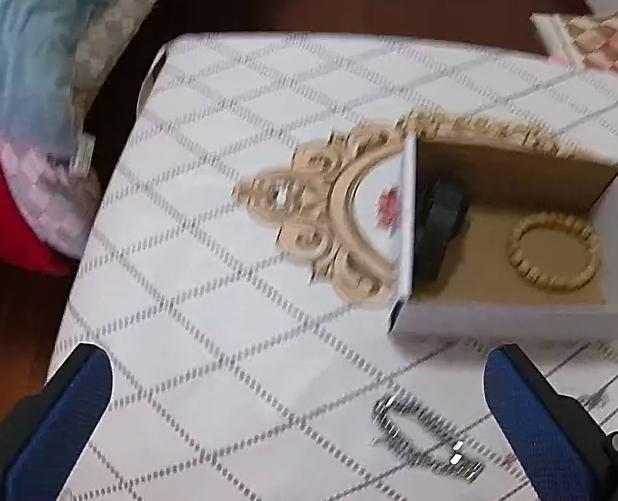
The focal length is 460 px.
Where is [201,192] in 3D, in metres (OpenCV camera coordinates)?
(-0.088, -0.048, 0.367)

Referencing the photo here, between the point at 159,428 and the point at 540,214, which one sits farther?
the point at 540,214

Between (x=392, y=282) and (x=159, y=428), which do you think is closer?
(x=159, y=428)

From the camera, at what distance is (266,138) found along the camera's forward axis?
390 mm

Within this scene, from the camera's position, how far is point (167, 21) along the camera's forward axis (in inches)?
47.61

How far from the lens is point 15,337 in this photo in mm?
788

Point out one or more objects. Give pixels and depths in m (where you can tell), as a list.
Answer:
- silver chain bracelet (421, 441)
- open cardboard box (518, 316): 0.248 m
- black band (439, 222)
- table (217, 305): 0.321 m
- beaded bracelet (552, 256)

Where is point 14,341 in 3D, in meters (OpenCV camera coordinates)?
(-0.601, 0.200, 0.784)

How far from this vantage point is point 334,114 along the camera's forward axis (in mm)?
401

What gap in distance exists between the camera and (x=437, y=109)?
15.75 inches

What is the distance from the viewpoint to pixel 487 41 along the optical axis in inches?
44.38

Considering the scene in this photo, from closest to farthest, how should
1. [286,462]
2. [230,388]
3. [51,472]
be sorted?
[51,472] < [286,462] < [230,388]

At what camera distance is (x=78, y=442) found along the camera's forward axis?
3.44 inches

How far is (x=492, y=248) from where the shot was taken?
33.0 cm

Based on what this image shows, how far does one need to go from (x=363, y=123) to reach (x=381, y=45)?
0.391 feet

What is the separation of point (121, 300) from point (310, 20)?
3.653 ft

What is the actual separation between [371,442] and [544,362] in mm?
134

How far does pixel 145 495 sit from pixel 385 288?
0.221 metres
